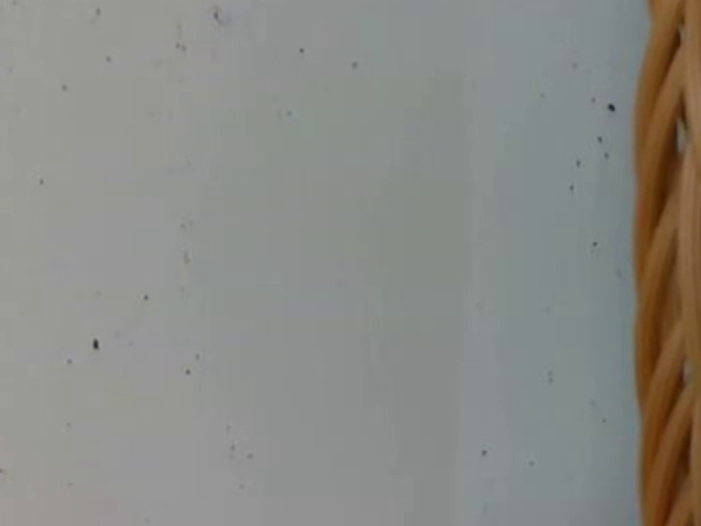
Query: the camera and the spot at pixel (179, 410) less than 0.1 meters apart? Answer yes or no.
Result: No
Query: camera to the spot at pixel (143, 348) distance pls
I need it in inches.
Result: Roughly 8.1 inches.
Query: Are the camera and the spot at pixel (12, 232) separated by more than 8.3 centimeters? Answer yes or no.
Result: Yes
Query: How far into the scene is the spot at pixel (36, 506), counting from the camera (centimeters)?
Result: Roughly 19.7 centimeters from the viewpoint.
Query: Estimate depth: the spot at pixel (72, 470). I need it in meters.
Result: The camera is 0.201 meters from the spot at pixel (72, 470).
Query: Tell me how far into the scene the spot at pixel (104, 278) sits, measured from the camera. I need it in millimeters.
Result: Approximately 202 millimeters.
